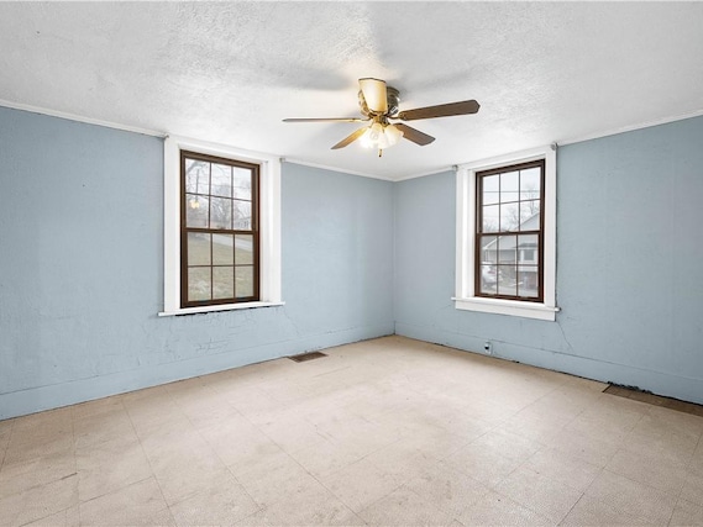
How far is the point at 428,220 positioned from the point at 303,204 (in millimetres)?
1855

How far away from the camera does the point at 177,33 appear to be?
6.76 feet

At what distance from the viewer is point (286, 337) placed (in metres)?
4.62

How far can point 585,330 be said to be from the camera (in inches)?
146

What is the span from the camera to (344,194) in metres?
5.19

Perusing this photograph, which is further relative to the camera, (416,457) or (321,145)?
(321,145)

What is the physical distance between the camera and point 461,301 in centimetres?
481

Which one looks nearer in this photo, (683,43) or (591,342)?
(683,43)

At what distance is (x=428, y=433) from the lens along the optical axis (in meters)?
2.62

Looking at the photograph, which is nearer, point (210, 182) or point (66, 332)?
point (66, 332)

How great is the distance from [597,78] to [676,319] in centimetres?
228

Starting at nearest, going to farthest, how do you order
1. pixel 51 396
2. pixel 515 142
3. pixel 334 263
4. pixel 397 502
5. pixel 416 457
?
pixel 397 502, pixel 416 457, pixel 51 396, pixel 515 142, pixel 334 263

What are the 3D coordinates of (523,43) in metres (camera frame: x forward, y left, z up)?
(2.06, -1.01, 1.29)

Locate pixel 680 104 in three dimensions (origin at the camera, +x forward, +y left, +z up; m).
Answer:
(2.80, -2.68, 1.30)

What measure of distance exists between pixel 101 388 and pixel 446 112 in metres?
3.78

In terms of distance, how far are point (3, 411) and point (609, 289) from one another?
5505 mm

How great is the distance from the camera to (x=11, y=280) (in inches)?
119

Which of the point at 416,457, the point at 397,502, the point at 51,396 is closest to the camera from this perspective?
the point at 397,502

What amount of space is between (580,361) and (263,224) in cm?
395

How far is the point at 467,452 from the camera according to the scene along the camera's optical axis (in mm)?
2358

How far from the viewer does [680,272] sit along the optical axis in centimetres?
309

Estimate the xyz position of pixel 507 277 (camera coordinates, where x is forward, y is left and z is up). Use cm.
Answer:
(454, -202, -18)

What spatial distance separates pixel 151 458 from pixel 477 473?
2.07m
